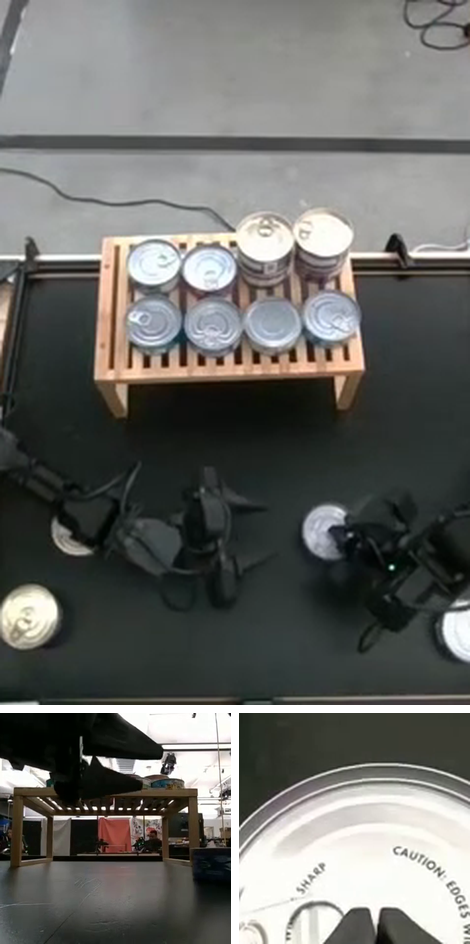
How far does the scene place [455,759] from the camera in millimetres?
167

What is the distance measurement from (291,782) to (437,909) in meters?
0.076

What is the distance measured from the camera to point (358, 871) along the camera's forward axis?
0.402ft

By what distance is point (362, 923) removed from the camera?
95mm

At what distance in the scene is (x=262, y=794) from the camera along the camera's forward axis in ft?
0.562

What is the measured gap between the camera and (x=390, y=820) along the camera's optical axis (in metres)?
0.127

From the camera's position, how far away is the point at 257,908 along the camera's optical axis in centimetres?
11.9

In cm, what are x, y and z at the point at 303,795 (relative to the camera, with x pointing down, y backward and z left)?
(-0.8, -12.9, 1.3)

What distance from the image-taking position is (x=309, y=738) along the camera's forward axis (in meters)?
0.179

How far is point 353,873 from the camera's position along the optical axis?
4.82 inches

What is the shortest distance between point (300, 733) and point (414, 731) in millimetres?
41

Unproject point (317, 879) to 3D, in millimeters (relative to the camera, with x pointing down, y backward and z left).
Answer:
(13, -122, 9)

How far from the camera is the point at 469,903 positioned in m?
0.121

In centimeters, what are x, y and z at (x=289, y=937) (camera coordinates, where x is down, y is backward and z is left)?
(2.6, -11.6, 1.5)
